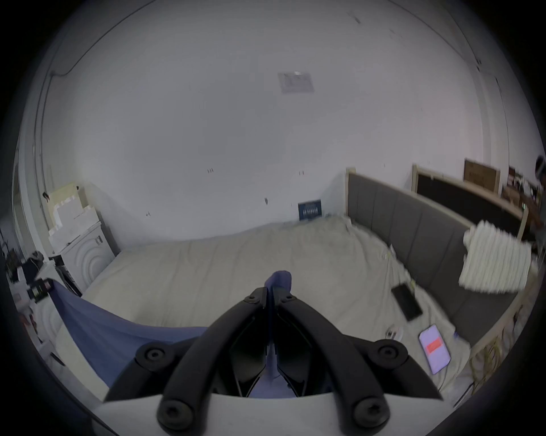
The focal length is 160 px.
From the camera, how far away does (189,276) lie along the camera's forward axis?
731 mm

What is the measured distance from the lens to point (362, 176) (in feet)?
2.79

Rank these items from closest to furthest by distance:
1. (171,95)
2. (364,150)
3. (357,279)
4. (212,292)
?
1. (357,279)
2. (212,292)
3. (171,95)
4. (364,150)

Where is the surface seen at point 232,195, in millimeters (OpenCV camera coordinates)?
(-280, -159, 1088)

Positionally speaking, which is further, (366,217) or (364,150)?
(364,150)

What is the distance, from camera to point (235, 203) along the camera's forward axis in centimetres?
111.3

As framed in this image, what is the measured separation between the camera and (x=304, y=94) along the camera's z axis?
0.86m

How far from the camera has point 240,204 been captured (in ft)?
3.67

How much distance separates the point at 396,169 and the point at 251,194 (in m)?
1.26

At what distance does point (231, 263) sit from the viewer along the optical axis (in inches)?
31.63

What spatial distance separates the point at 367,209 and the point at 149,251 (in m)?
1.55

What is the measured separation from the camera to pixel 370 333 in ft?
1.17

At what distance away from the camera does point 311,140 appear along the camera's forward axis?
989mm

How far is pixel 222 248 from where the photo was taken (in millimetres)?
959

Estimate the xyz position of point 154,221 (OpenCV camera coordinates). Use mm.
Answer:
(-974, 28, 1097)

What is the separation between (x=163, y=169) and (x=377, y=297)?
4.651ft

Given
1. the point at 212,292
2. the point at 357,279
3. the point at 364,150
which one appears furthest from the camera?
the point at 364,150

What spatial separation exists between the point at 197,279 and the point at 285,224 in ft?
2.21

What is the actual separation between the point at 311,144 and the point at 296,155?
13.0 centimetres

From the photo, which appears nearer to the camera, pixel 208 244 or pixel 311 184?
pixel 208 244

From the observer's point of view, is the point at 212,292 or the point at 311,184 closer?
the point at 212,292

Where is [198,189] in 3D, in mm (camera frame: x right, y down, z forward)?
(-523, -201, 1046)

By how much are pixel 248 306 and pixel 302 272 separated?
0.64m
